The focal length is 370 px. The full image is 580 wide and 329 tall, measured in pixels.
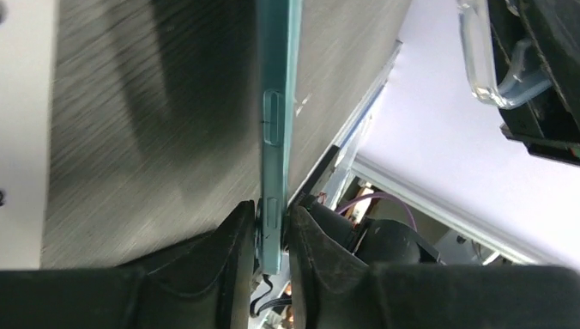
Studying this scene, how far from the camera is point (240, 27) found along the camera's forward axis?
0.124 meters

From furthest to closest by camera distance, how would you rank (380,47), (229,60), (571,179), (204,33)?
(571,179) → (380,47) → (229,60) → (204,33)

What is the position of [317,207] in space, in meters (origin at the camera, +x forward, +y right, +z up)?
(0.413, 0.030, -0.047)

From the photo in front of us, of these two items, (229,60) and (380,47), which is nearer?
(229,60)

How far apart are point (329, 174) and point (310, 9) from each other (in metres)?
0.306

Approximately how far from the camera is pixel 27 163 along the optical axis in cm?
7.5

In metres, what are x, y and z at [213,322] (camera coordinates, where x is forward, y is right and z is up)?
(0.075, -0.016, -0.032)

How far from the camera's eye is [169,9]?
9.0 centimetres

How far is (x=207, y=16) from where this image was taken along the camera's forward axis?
0.105 m

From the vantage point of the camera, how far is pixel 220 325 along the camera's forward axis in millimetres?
83

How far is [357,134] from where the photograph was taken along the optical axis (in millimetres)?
584

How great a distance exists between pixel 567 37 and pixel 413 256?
10.88 inches

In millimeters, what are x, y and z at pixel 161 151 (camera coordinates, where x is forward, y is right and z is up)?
(120, -42, 4)

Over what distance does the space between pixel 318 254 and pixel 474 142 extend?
0.595 meters

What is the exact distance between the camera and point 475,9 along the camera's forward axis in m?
0.134

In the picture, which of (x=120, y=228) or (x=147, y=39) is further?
(x=120, y=228)

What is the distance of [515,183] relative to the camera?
2.053ft

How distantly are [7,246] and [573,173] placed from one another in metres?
0.678

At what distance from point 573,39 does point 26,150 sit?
0.171m

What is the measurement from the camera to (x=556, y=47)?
5.24 inches

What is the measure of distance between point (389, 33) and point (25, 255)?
1.302ft

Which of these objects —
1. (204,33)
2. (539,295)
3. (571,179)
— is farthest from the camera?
(571,179)

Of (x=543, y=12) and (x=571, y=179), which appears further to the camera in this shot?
(x=571, y=179)
